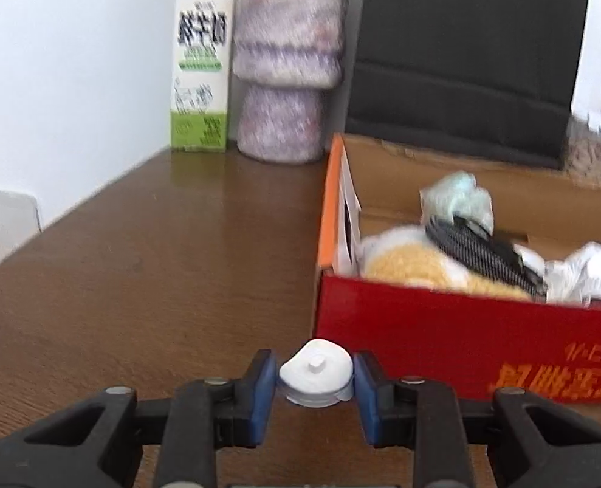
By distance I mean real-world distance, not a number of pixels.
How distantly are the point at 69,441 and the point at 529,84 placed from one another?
0.52m

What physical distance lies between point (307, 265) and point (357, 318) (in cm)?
14.6

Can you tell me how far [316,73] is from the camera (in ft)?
1.59

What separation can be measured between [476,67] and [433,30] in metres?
0.06

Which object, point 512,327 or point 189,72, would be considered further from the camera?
point 189,72

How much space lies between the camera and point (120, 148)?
0.69m

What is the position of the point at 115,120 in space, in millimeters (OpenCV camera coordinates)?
(-299, -200, 672)

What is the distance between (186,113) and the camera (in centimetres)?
54.4

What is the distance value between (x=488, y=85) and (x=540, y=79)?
63mm

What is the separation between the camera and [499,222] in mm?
392

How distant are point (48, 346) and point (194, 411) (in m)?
0.18

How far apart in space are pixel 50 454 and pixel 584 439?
99mm

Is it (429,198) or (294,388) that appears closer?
(294,388)

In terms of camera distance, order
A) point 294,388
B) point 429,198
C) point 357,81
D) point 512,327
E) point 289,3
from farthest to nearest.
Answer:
point 357,81 → point 289,3 → point 429,198 → point 512,327 → point 294,388

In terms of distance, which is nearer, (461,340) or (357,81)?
(461,340)

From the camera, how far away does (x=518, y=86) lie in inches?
17.45

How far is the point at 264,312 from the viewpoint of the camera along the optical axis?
0.27m

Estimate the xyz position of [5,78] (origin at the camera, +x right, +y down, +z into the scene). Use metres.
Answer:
(-0.550, -0.308, 0.673)

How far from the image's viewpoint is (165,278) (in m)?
0.30

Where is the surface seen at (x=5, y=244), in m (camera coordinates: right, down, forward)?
(-0.639, -0.002, 0.835)

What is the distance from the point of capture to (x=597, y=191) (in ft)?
1.20

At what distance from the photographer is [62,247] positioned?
321 millimetres

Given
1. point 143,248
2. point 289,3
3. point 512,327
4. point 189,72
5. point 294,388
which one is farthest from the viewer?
point 189,72
